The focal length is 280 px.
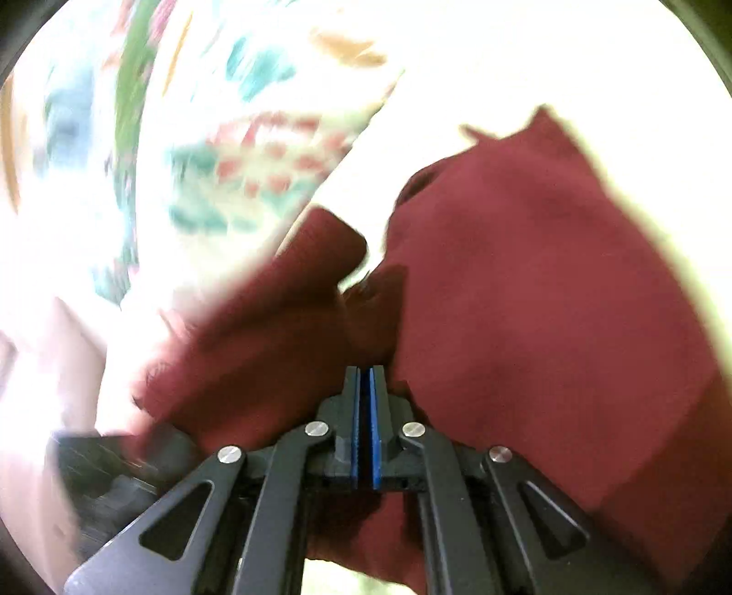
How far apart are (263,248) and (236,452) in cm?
53.6

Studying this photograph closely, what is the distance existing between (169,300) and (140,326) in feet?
0.481

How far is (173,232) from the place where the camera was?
0.489 m

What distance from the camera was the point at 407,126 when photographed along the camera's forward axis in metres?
0.238

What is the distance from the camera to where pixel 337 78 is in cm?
29.4

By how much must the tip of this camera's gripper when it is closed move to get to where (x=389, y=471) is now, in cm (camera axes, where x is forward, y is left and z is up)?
(-6.3, -0.6, -0.8)

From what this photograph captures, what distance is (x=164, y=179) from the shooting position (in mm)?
389

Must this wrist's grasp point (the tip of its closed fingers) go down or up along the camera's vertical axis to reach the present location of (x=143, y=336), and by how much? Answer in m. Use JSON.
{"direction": "down", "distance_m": 0.056}

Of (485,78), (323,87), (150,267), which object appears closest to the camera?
(485,78)

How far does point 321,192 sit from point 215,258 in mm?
306

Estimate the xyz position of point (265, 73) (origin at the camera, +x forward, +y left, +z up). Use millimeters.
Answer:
(287, 143, 339)

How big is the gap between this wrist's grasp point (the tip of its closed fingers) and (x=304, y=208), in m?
0.416

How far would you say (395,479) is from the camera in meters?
0.064

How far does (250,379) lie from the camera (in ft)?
0.362

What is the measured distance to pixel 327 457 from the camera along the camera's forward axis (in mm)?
71

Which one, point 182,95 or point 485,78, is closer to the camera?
point 485,78

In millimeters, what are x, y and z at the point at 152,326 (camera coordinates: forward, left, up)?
(693, 654, -63)

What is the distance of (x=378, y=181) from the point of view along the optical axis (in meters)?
0.270

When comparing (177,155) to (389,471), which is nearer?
(389,471)

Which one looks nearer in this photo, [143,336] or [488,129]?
[488,129]

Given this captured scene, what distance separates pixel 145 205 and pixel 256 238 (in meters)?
0.290

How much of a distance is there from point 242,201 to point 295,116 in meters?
0.187

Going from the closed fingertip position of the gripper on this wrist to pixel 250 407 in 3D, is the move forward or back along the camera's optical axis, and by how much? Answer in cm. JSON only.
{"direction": "back", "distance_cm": 2.0}

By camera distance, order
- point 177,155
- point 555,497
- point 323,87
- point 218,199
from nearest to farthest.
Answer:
point 555,497
point 323,87
point 177,155
point 218,199

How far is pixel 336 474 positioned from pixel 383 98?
0.413 metres

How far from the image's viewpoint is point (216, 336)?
110 mm

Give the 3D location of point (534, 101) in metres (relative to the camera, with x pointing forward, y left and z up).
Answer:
(0.114, -0.104, 0.125)
